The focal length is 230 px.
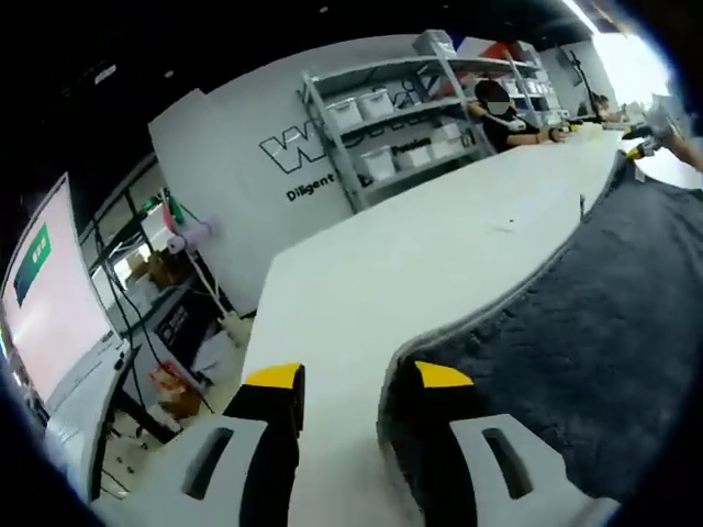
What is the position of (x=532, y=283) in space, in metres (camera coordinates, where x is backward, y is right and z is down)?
(-0.183, 0.177, 0.021)

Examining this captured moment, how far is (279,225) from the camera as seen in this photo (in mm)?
2371

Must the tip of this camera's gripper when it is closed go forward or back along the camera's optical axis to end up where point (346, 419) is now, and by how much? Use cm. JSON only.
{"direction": "forward", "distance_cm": 3.9}

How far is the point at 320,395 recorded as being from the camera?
0.651 ft

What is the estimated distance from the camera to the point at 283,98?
2.00 m

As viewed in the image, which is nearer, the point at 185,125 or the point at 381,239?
the point at 381,239

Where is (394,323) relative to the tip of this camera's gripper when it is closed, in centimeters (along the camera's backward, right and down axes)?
(-13.0, 4.7, 1.7)

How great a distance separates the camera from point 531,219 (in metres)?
0.31

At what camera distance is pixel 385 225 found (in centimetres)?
60.3

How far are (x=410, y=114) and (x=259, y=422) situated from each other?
3076 mm

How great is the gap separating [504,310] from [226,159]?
2580mm

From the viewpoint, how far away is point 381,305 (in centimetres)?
29.5

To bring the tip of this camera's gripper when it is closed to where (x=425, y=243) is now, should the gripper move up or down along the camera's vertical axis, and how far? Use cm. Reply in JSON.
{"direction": "up", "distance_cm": 8.6}

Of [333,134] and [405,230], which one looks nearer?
[405,230]

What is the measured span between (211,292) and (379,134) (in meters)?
2.44

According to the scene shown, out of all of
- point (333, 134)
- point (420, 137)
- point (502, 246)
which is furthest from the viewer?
point (420, 137)

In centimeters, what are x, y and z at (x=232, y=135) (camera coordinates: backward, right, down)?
(-193.7, -129.0, -133.8)

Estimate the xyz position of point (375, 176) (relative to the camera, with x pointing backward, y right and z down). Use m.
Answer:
(-2.080, 0.187, -0.813)

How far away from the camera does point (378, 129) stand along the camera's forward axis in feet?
7.74

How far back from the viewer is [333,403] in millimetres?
184

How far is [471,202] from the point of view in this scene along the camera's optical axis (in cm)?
48.8

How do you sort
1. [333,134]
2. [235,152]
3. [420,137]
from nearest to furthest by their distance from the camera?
[333,134] < [235,152] < [420,137]

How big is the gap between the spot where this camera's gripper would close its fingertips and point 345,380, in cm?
10.4

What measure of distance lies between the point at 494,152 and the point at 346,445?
1739 mm

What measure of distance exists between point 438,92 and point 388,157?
1.49 meters

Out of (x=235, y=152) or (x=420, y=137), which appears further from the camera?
(x=420, y=137)

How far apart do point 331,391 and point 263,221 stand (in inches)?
93.15
